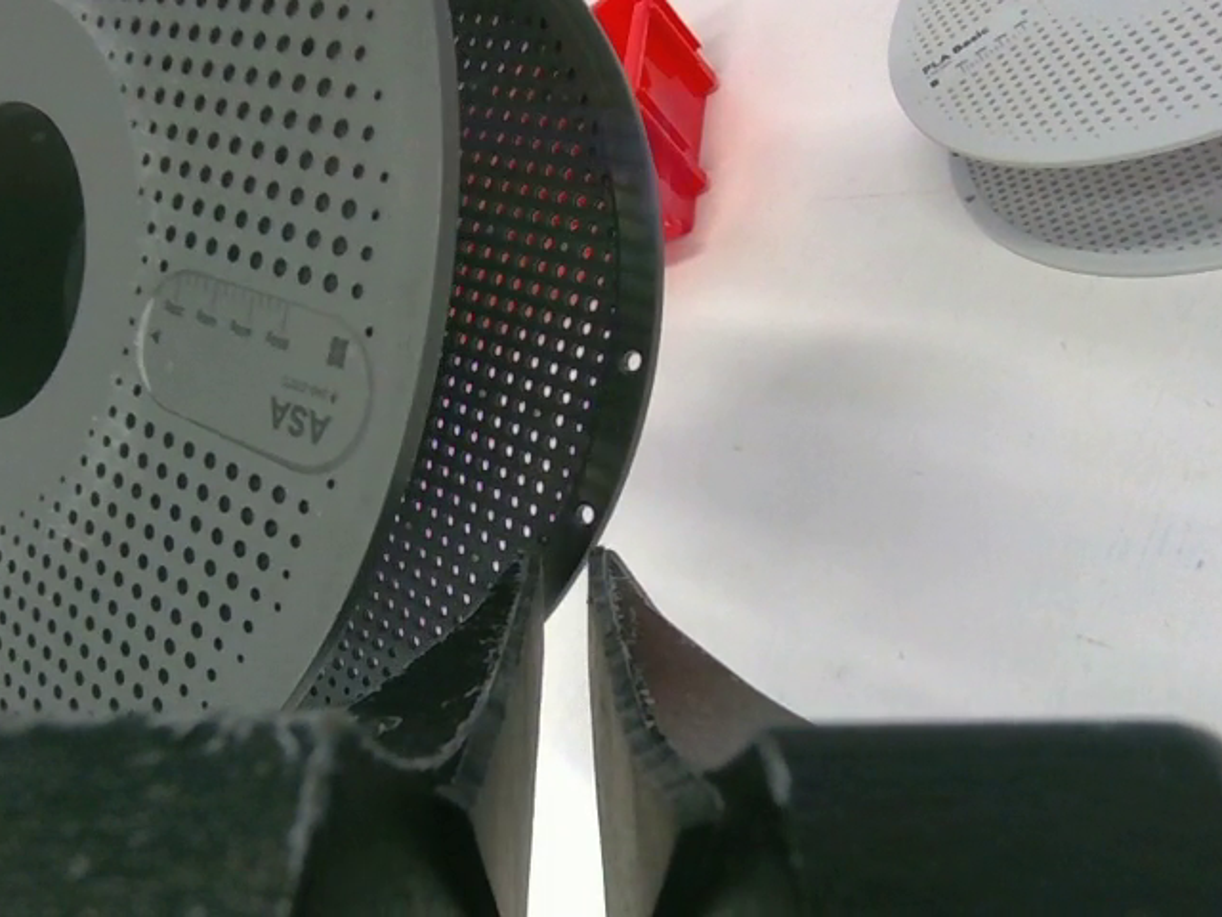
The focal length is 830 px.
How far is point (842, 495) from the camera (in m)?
0.340
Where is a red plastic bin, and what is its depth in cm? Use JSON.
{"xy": [669, 75], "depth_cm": 49.4}
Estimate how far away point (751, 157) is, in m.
0.479
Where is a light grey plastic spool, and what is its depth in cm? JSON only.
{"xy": [1033, 81], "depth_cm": 27.9}
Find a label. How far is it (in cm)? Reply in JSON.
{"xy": [252, 362], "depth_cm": 11.3}
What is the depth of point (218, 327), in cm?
11.6
